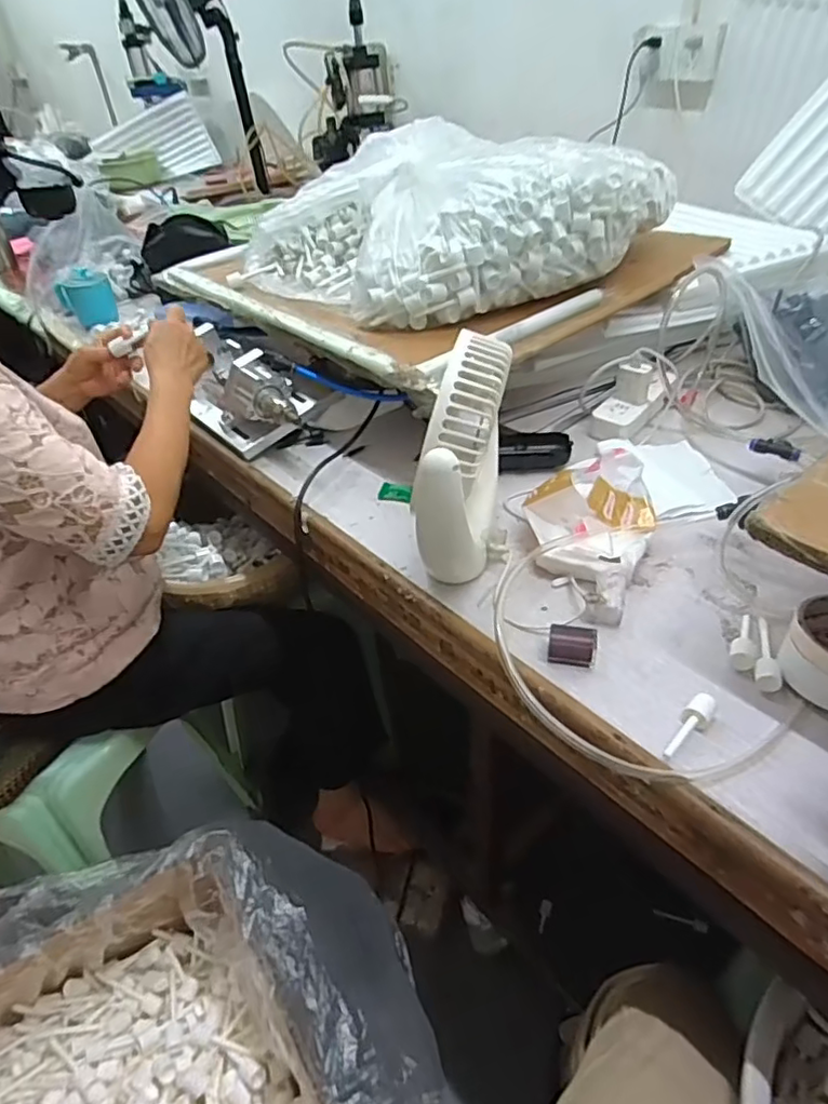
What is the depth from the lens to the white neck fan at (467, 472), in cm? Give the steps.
Opposite edges: (479, 333), (442, 584)
Physical span across the line of sight ≈ 23.1 cm
Apparent span = sqrt((479 - 442)^2 + (584 - 333)^2) = 254 px
Focal length ≈ 640 px
Depth = focal length * physical span / apparent span = 640 * 23.1 / 254 = 58.2 cm
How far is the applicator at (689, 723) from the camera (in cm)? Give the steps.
Opposite edges: (710, 694), (665, 761)
Physical span across the line of sight ≈ 5.9 cm
Apparent span = sqrt((710 - 665)^2 + (761 - 694)^2) = 81 px
Depth = focal length * physical span / apparent span = 640 * 5.9 / 81 = 46.6 cm
